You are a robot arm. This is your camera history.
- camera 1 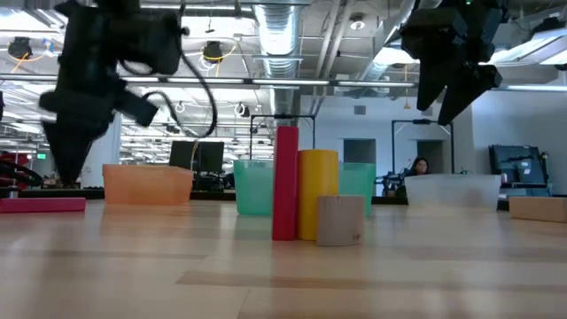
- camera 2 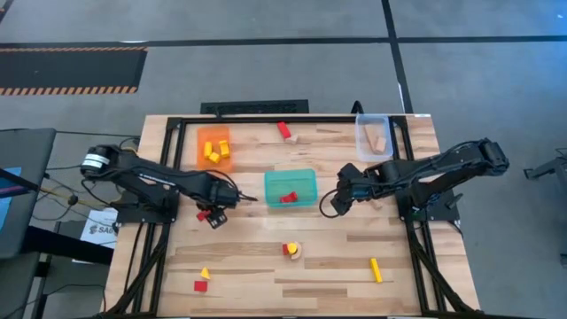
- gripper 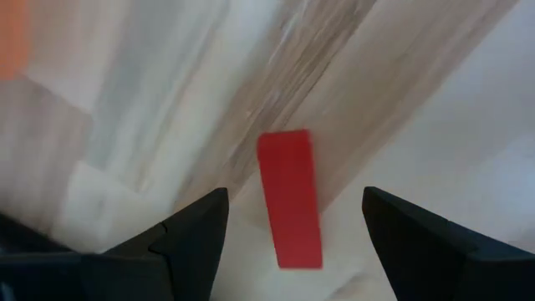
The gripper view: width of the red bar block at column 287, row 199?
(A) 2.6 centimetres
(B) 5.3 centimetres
A
